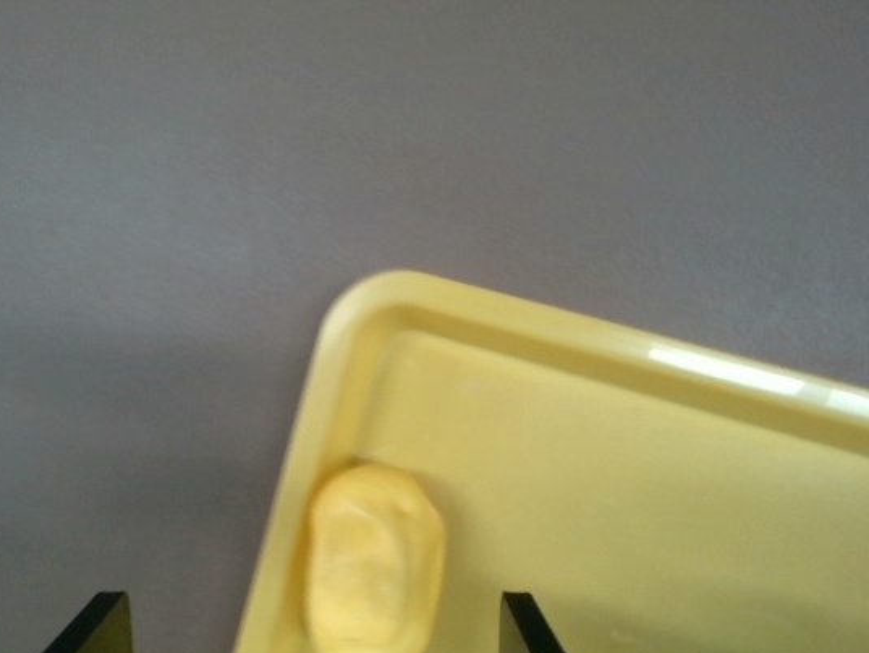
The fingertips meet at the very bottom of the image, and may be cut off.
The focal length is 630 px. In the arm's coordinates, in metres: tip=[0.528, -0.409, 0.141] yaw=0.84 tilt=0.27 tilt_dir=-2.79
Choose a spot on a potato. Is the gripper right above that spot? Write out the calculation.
Potato: at (376, 567)
Going straight down, the gripper lands at: (396, 543)
Offset right in the picture ≈ -0.009 m
Offset up in the picture ≈ -0.011 m
Picture right, in the arm's axes = (cos(yaw), sin(yaw)) = (cos(0.84), sin(0.84)) = (0.667, 0.745)
Picture up, in the arm's axes = (-sin(yaw), cos(yaw)) = (-0.745, 0.667)
Move = offset right · picture right + offset up · picture up = -0.009 · (0.667, 0.745) + (-0.011) · (-0.745, 0.667) = (0.002, -0.014) m
Goal = tip + move = (0.528, -0.409) + (0.002, -0.014) = (0.530, -0.423) m
Length of the move = √(0.002² + (-0.014)²) = 0.014 m
Lined up (within 0.02 m)? 0.014 < 0.02, so yes
